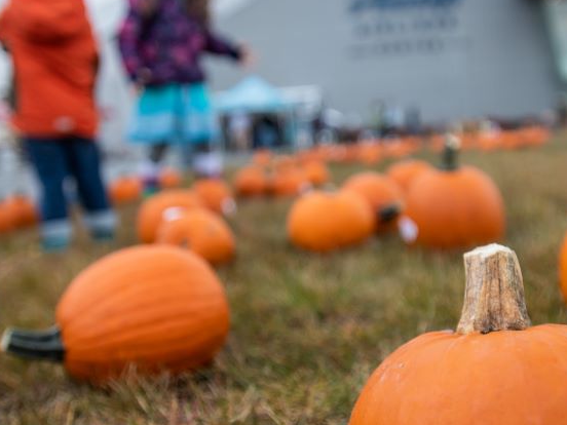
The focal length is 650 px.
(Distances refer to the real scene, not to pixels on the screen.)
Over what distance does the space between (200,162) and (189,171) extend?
80 cm

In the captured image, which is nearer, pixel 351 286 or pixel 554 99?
pixel 351 286

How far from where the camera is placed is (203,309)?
178 cm

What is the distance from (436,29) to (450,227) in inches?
1270

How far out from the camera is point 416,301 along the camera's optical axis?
82.4 inches

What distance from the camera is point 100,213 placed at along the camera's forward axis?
4.27m

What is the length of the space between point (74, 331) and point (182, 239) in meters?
1.33

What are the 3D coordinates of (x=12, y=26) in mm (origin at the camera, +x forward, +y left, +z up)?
(4028, 1530, 1058)

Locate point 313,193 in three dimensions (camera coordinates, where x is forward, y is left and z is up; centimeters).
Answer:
(352, -17, 10)

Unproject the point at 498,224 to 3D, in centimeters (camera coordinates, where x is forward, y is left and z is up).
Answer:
(288, -99, -5)

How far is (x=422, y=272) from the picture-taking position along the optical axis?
2472 mm

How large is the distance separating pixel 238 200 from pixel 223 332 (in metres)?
4.29

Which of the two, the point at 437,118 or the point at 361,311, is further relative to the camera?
the point at 437,118

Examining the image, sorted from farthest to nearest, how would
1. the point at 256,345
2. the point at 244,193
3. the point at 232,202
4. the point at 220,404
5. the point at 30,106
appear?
the point at 244,193, the point at 232,202, the point at 30,106, the point at 256,345, the point at 220,404

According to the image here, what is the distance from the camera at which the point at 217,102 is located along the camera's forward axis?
26034 millimetres

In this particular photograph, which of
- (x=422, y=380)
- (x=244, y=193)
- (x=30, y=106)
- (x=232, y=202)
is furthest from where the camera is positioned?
(x=244, y=193)

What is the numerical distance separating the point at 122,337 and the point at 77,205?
18.7 ft

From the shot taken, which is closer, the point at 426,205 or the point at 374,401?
the point at 374,401

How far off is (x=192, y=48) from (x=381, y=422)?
475 cm

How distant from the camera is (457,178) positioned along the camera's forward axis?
2.89m

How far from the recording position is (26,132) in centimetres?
409

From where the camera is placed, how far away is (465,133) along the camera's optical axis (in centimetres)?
1563

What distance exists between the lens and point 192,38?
5273mm
